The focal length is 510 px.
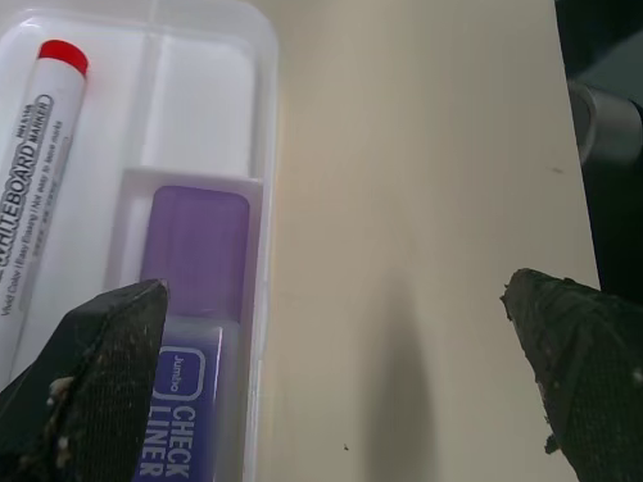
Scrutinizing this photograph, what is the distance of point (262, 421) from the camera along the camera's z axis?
12.6 cm

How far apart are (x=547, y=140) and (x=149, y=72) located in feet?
0.442

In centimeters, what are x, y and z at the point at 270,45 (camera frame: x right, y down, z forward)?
(-1.7, -6.4, 16.6)

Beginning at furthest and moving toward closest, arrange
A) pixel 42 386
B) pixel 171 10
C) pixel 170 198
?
1. pixel 171 10
2. pixel 170 198
3. pixel 42 386

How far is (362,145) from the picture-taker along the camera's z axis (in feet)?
0.528

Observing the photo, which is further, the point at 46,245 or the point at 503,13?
the point at 503,13

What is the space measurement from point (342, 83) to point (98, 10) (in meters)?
0.081

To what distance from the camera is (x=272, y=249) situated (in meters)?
0.142

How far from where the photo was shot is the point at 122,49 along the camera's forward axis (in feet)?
0.511

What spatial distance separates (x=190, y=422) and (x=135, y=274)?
44 millimetres

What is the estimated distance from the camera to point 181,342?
11.4 cm

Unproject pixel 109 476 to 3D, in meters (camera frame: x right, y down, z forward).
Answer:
(-0.030, 0.034, 0.070)

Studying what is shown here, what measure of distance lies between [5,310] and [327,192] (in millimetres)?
91

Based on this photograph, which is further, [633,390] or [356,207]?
[356,207]

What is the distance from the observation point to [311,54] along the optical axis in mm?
169

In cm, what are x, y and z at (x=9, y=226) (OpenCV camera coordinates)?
(-7.9, -0.4, 12.4)

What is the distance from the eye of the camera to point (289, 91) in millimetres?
162

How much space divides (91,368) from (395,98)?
0.135 metres

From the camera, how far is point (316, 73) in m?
0.166

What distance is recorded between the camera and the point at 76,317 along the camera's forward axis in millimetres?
75

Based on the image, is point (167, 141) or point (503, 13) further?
point (503, 13)

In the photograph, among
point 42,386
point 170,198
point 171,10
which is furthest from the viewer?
point 171,10

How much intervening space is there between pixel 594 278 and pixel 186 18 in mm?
156
